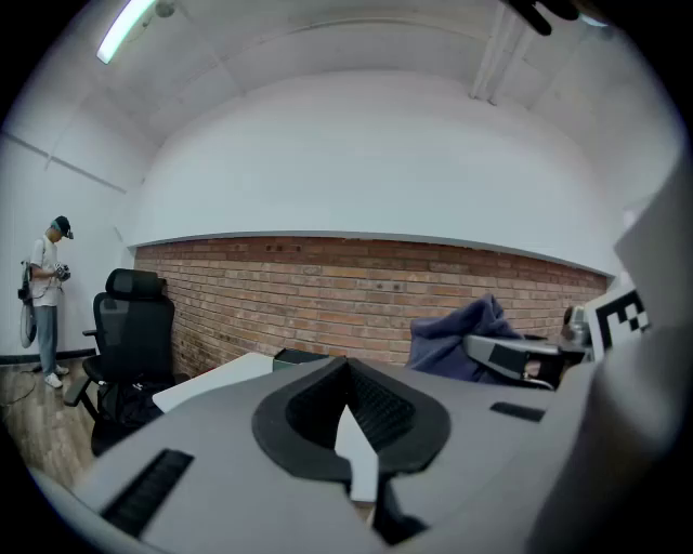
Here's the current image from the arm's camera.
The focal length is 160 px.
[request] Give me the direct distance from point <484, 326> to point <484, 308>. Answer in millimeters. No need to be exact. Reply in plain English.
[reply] Approximately 19 mm.
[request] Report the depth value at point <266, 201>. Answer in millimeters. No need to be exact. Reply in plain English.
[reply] That's 787 mm.
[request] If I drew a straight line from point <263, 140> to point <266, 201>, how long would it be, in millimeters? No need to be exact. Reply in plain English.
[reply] About 553 mm, straight-line.
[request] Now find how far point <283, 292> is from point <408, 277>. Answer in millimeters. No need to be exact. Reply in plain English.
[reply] Just about 679 mm.
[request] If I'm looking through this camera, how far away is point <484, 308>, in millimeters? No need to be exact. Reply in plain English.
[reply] That's 144 mm.
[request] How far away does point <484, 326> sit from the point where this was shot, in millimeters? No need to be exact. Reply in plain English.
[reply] Maybe 141 mm.
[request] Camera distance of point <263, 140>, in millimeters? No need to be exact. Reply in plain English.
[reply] 853 mm, roughly.
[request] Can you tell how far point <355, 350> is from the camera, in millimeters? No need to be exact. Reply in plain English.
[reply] 793 mm, roughly.
